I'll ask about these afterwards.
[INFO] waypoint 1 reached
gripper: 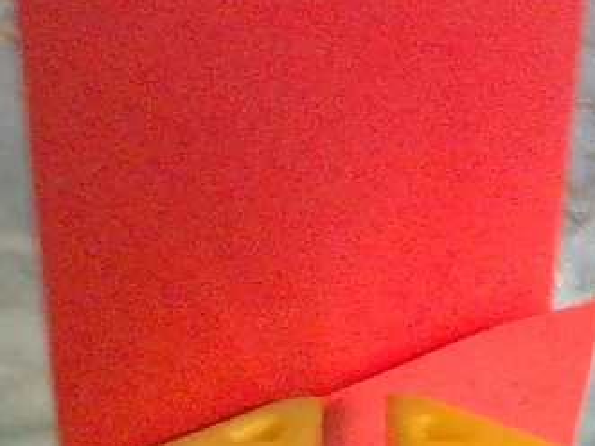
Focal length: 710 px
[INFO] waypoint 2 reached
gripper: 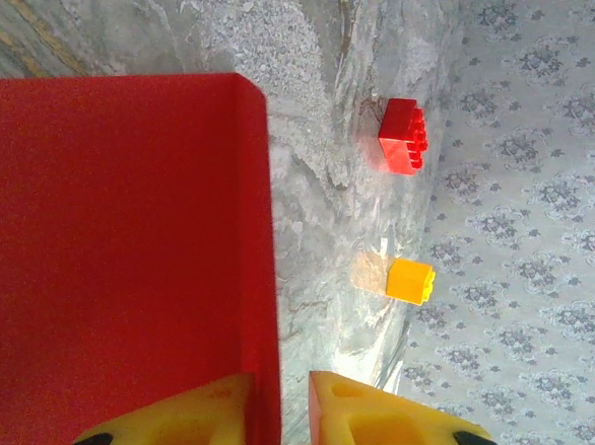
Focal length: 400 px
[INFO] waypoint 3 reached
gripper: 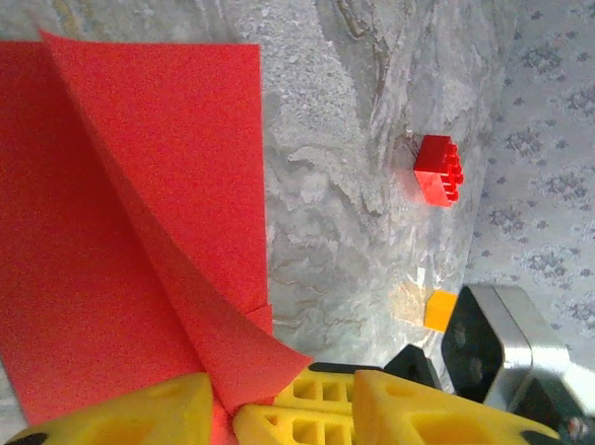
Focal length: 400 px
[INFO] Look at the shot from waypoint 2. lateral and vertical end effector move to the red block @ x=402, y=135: right: 8.4cm / up: 2.1cm
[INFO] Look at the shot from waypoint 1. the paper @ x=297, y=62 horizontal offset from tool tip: left: 0.6cm
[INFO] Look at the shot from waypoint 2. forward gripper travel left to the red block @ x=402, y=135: 21.2cm
